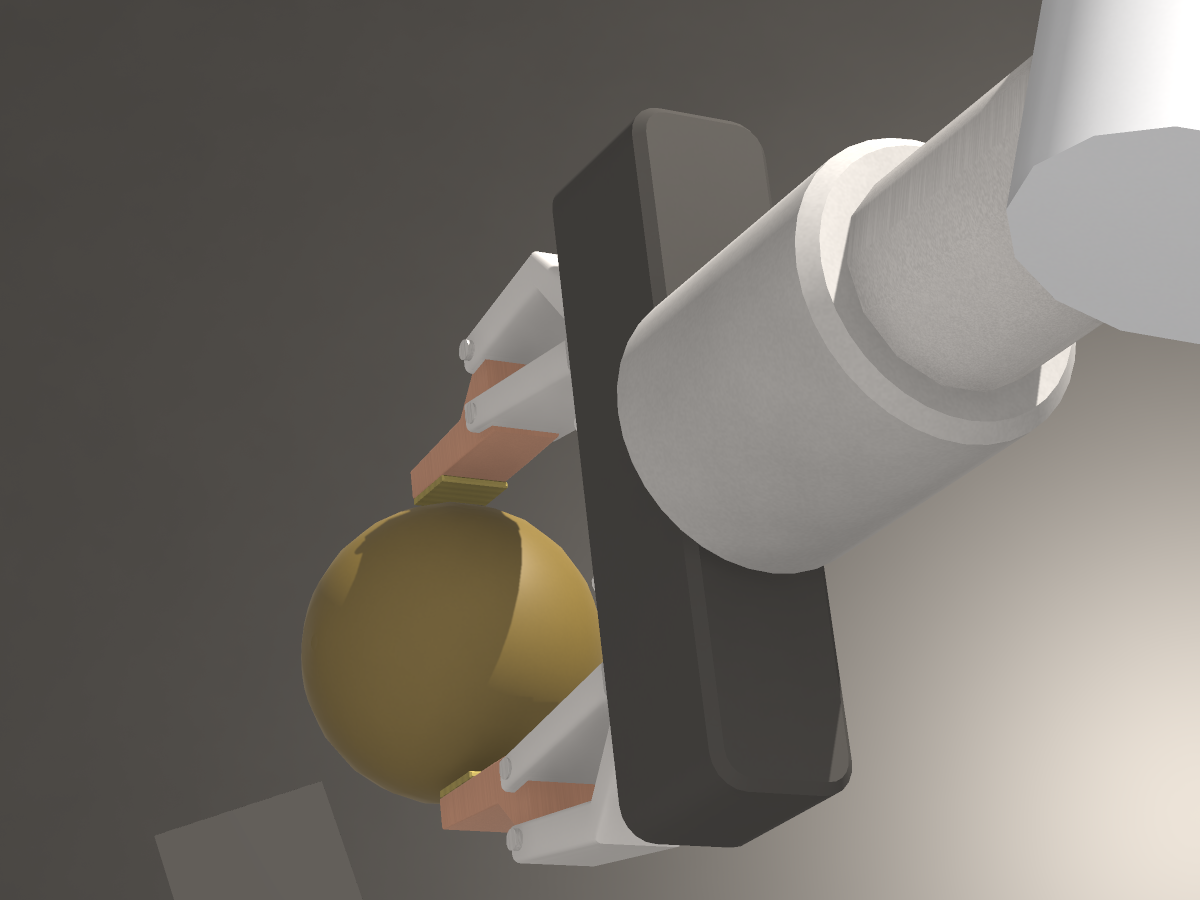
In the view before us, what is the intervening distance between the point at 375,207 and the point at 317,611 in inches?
54.97

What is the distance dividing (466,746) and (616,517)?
0.086 meters

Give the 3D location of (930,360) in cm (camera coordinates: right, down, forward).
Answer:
(5.5, -1.5, 51.5)

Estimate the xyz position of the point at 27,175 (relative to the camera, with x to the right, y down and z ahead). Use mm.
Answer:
(-383, -184, 2063)

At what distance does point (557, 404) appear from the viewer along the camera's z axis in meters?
0.645

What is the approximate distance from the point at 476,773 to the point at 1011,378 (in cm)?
17.9

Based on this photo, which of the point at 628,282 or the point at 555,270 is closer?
the point at 628,282

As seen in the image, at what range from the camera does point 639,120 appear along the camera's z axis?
603mm

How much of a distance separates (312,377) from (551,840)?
4.539 ft

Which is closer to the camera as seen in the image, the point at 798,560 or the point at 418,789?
the point at 798,560

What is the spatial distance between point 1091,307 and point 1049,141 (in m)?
0.038

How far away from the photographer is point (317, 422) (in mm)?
1961

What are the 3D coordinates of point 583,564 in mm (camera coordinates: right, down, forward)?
(-10, 71, 1906)

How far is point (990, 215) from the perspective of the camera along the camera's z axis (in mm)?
489

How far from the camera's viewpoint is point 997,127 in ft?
1.600

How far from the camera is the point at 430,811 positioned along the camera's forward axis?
5.975 ft

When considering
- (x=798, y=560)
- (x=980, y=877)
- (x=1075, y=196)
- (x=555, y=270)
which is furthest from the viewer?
(x=980, y=877)

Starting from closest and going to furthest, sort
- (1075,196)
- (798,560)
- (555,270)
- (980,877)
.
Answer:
(1075,196) → (798,560) → (555,270) → (980,877)

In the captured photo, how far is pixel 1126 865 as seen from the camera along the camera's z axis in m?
1.800

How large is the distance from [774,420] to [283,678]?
4.468 ft

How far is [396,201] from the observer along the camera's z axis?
204.9 cm

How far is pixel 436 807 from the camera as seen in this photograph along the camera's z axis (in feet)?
5.980

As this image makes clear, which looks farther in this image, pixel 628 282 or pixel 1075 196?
pixel 628 282
